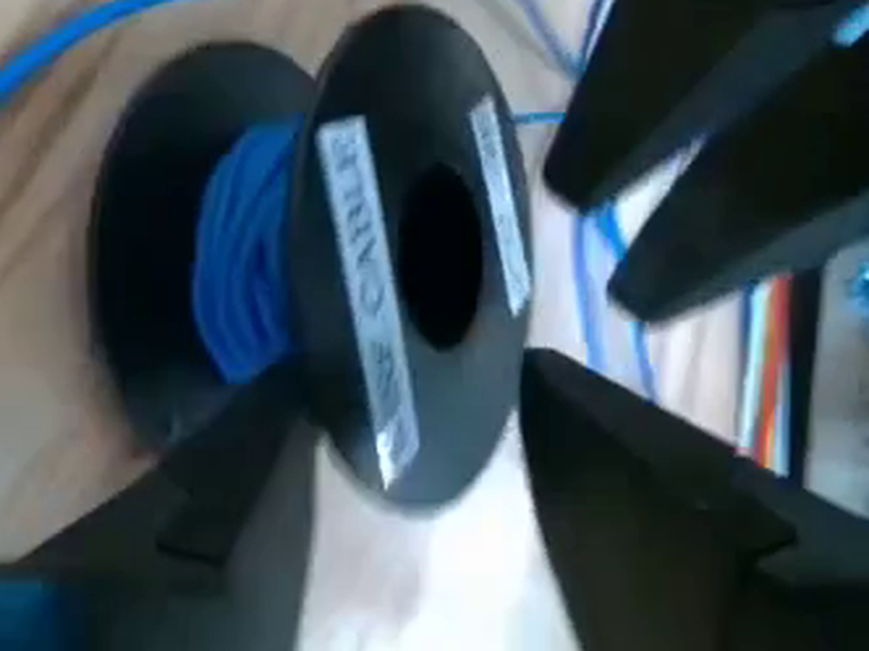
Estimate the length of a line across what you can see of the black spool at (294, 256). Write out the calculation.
True size: about 6.4 cm
Endpoints: (90, 256), (530, 256)
Size in pixels = 530 - 90 = 440 px
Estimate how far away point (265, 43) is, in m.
0.137
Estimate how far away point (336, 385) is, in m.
0.093
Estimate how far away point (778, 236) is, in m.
0.139
